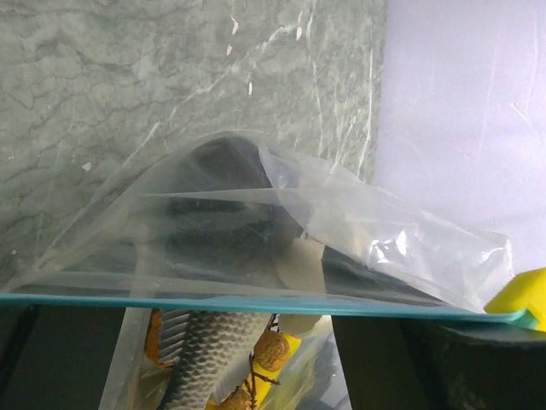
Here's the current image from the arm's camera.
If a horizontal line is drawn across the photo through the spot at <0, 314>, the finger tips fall above it.
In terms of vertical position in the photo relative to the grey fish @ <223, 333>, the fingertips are further up.
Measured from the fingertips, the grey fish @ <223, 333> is 37 mm away.
